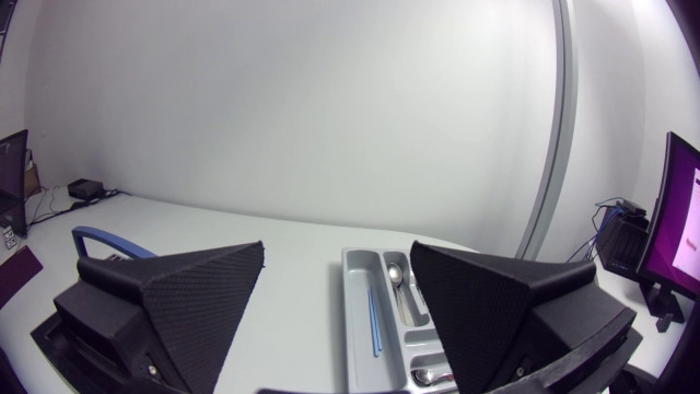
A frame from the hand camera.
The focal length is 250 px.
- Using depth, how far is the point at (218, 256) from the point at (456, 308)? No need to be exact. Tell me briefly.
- 75 mm
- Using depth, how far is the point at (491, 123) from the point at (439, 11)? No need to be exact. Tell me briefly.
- 392 mm
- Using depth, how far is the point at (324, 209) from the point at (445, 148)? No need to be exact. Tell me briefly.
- 430 mm
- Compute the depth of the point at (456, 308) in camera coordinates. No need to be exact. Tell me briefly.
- 66 mm.
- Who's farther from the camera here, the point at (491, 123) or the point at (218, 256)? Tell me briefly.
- The point at (491, 123) is more distant.
